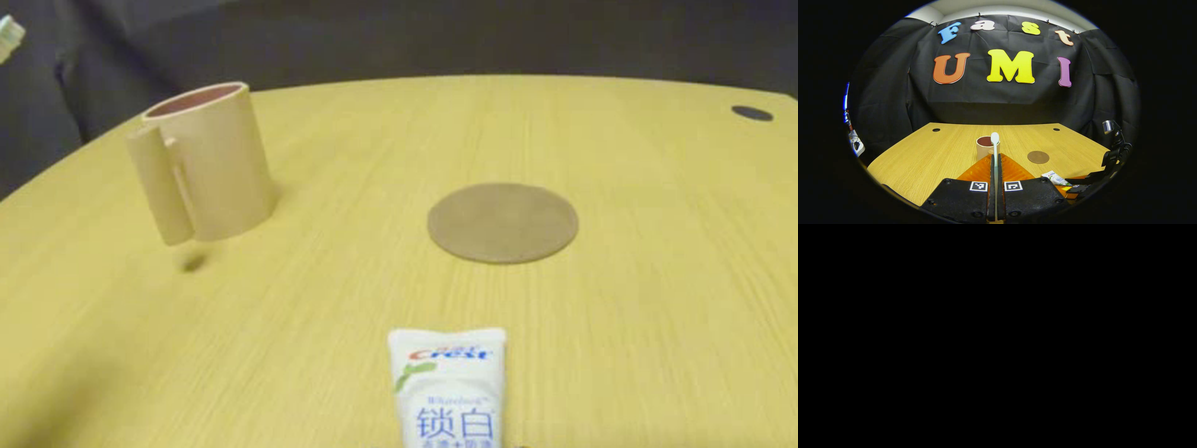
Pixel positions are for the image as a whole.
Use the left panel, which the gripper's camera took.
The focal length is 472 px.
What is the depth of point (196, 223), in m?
0.302
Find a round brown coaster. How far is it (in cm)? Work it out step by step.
Pixel: (502, 222)
Edges: (428, 223), (578, 223)
Size in pixels = 578 - 428 = 150 px
Actual size ~ 9.6 cm
Depth = focal length * actual size / size in pixels = 472 * 9.6 / 150 = 30.2 cm
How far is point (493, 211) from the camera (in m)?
0.311
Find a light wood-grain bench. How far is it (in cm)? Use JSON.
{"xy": [759, 330], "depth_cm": 20.0}
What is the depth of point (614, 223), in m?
0.292
